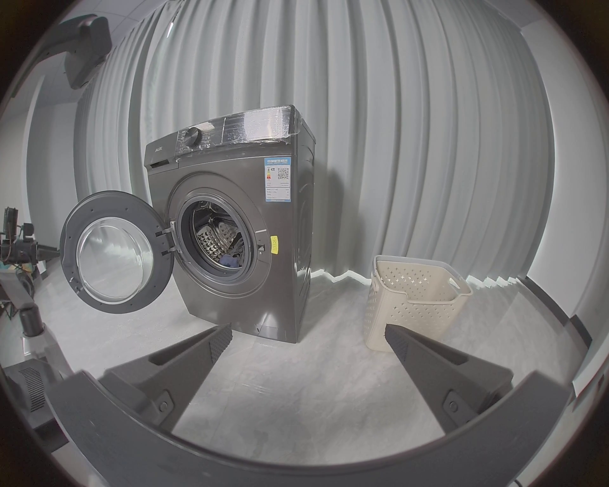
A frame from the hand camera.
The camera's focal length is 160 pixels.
Question: Tell me if point <248, 185> is nearer to the camera than 12 inches.
Answer: No.

Question: Point <433, 277> and point <219, 240>: which is further from the camera?
Answer: point <219, 240>

Question: So how far away from us is point <243, 361> in this picture, in inches? Digits only.
Answer: 21.9

